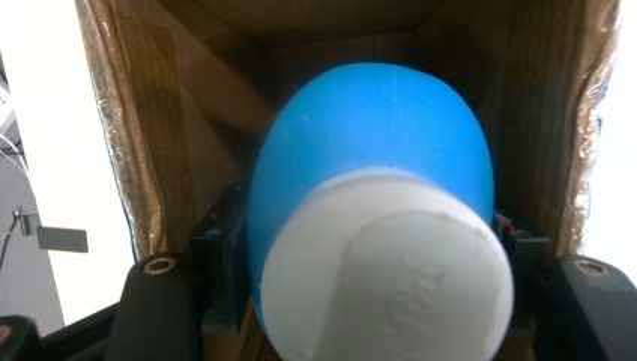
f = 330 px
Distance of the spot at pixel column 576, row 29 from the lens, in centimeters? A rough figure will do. Approximately 6 centimeters.
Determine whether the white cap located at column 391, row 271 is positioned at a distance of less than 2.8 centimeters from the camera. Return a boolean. false
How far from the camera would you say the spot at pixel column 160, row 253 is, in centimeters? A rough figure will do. I'd estimate 7 centimeters.
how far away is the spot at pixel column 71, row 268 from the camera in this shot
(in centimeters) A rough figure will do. Roughly 31 centimeters from the viewpoint.
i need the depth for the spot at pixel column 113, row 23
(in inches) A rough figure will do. That's 3 inches.
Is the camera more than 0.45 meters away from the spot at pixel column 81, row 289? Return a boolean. false
